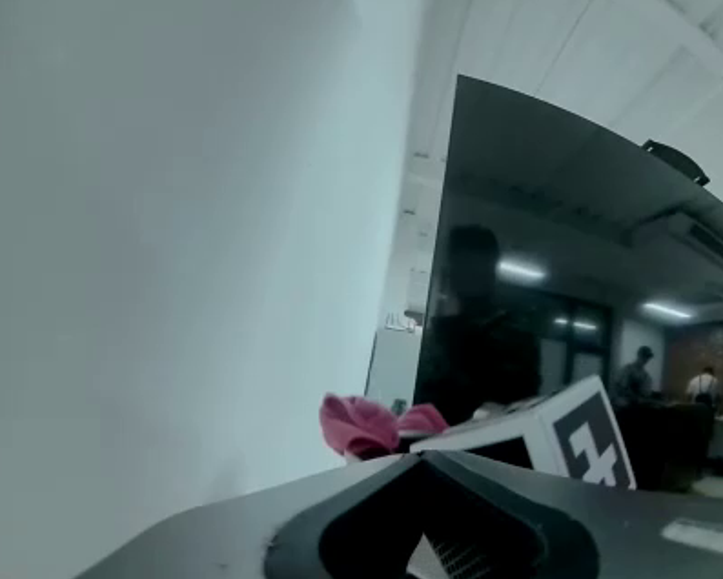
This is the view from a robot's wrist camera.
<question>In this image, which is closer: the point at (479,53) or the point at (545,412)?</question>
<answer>point at (545,412)</answer>
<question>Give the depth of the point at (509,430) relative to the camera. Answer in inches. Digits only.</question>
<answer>3.3</answer>
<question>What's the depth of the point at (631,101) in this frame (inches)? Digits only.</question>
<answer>38.6</answer>
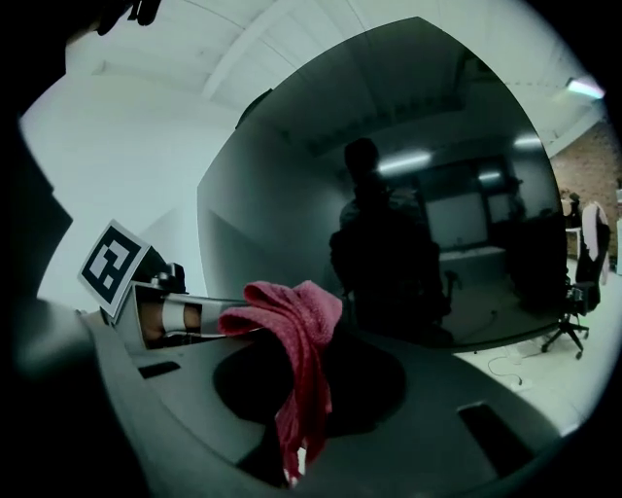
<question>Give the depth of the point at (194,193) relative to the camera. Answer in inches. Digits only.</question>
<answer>33.1</answer>
